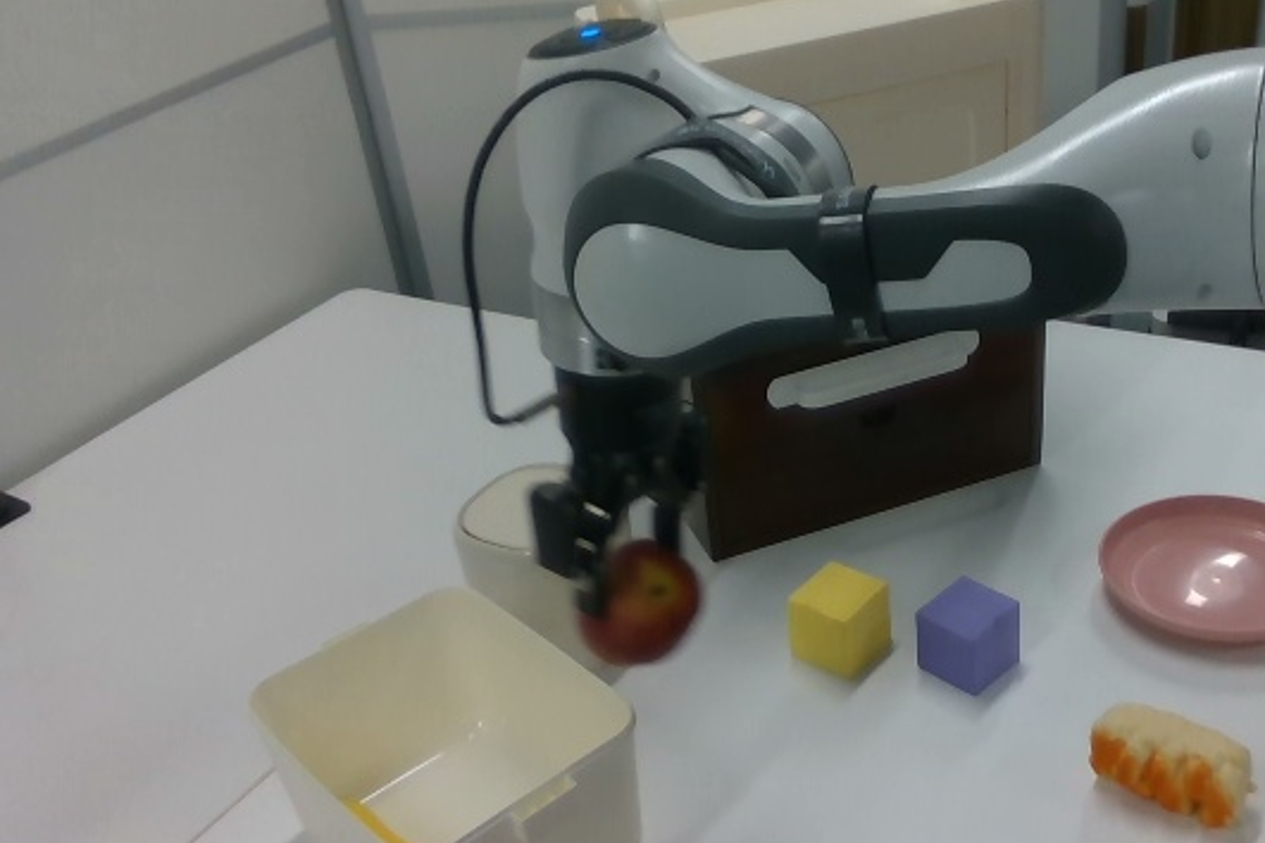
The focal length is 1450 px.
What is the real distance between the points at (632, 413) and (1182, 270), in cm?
33.5
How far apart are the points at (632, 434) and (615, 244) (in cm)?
20.3
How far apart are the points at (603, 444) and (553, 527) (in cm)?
5.7
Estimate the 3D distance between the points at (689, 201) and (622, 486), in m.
0.262
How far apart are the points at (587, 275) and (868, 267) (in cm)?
13.1
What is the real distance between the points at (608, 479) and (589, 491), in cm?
1.5
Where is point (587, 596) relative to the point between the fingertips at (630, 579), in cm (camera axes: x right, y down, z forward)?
-2.3, 0.7, -4.2
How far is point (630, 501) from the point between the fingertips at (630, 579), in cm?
7.1
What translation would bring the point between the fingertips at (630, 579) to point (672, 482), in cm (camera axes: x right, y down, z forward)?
2.9, -6.3, -3.0
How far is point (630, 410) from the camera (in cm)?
82.4
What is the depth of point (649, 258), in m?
0.642
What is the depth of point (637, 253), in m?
0.643
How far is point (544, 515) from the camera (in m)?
0.842
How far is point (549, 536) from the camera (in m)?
0.851
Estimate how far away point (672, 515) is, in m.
0.935
